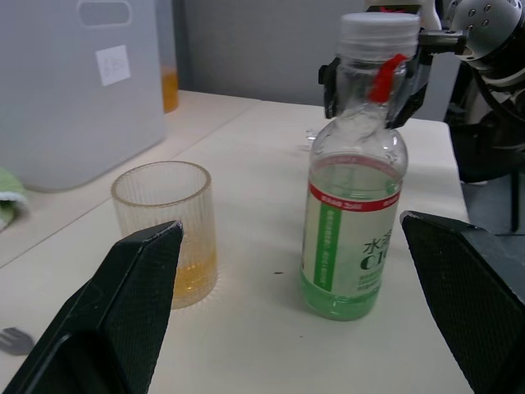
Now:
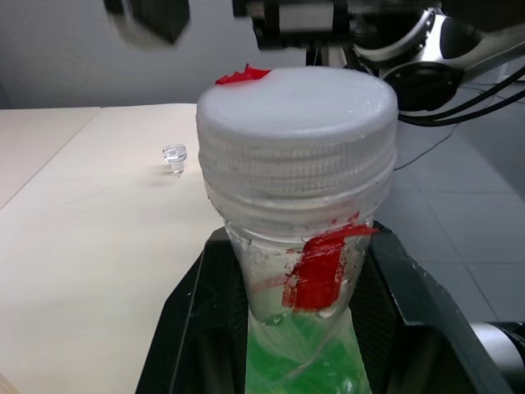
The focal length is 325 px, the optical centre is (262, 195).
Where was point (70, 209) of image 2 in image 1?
[232, 156]
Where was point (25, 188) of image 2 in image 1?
[204, 139]
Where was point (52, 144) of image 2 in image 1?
[224, 117]
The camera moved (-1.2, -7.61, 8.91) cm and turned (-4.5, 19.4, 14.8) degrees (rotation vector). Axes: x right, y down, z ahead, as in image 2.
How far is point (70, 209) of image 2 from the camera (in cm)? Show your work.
Match in image 1: (232, 156)
Lens distortion: small
Without the rotation = (232, 156) rotated by (4.5, -19.4, -14.8) degrees = (99, 150)
Shift in y = 150 - 209 = -59 px
Pixels from centre = 150 - 195 = -45 px
Depth = (focal length × move down - pixels from centre × move ahead) / shift = (325 × (-7.61) - (-45) × 8.91) / (-59) = (-2473.25 - (-400.95)) / (-59) = -2072.3 / (-59) = 35.1 cm
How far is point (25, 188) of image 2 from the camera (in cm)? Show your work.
Match in image 1: (204, 139)
Lens distortion: small
Without the rotation = (204, 139) rotated by (4.5, -19.4, -14.8) degrees = (58, 138)
Shift in y = 138 - 188 = -50 px
Pixels from centre = 138 - 195 = -57 px
Depth = (focal length × move down - pixels from centre × move ahead) / shift = (325 × (-7.61) - (-57) × 8.91) / (-50) = (-2473.25 - (-507.87)) / (-50) = -1965.38 / (-50) = 39.3 cm
